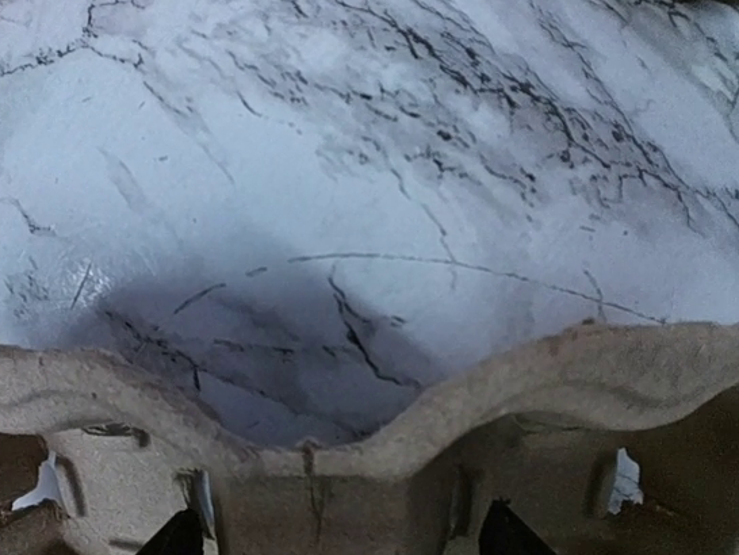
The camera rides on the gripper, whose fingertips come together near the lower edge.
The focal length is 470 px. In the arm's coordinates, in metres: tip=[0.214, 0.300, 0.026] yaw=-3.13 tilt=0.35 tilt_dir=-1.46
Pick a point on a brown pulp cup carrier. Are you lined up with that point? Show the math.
Brown pulp cup carrier: pixel (355, 534)
Where the gripper would land: (341, 536)
Offset right in the picture ≈ 0.003 m
Offset up in the picture ≈ 0.019 m
Picture right, in the arm's axes = (cos(yaw), sin(yaw)) = (cos(-3.13), sin(-3.13)) = (-1.000, -0.012)
Picture up, in the arm's axes = (-sin(yaw), cos(yaw)) = (0.012, -1.000)
Move = offset right * picture right + offset up * picture up = 0.003 * (-1.000, -0.012) + 0.019 * (0.012, -1.000) = (-0.003, -0.019) m
New position = tip + move = (0.214, 0.300) + (-0.003, -0.019) = (0.211, 0.281) m
Distance to move = sqrt((-0.003)^2 + (-0.019)^2) = 0.019 m
Lined up (within 0.02 m)? 0.019 < 0.02, so yes
